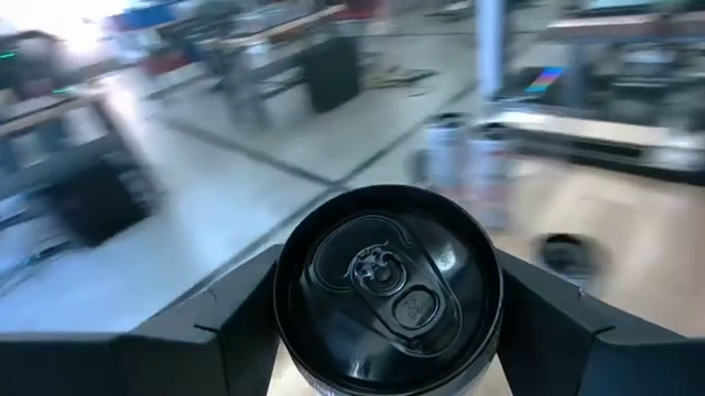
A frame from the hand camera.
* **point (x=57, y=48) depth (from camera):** 3.24 m
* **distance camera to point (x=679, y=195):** 0.55 m
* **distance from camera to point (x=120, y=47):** 3.72 m
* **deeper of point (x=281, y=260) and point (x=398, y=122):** point (x=398, y=122)
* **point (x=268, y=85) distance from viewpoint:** 3.75 m
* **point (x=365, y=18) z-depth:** 4.34 m
